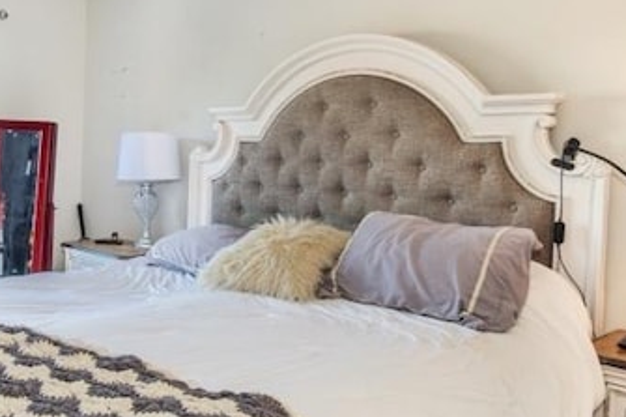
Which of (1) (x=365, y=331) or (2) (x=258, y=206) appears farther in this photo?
(2) (x=258, y=206)

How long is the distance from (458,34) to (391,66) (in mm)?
288

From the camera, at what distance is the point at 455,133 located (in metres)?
2.45

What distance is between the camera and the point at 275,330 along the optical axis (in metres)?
1.75

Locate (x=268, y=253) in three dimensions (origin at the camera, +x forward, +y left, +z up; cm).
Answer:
(224, 16, -16)

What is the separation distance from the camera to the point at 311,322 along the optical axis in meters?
1.86

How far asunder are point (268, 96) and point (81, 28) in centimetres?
186

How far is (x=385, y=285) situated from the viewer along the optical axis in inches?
81.9

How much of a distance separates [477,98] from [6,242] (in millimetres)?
2713

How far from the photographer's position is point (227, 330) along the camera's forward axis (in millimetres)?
1726

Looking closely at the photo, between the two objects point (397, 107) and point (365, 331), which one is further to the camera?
point (397, 107)

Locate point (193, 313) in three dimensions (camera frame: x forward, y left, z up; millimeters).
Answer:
(1893, 364, -316)

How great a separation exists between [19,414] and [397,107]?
1896 mm

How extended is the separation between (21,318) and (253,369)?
2.65 ft

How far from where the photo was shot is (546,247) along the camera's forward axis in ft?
7.61

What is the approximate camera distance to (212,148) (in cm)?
327

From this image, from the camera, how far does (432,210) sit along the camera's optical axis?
248 centimetres

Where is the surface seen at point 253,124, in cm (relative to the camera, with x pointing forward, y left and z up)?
(301, 29, 40)

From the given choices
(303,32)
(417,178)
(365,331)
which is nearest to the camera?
(365,331)

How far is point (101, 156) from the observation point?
3.97 metres

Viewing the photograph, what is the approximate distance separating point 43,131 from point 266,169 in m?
1.58

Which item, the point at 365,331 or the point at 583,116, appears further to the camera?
the point at 583,116

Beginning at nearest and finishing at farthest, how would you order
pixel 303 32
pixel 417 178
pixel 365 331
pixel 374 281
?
pixel 365 331
pixel 374 281
pixel 417 178
pixel 303 32
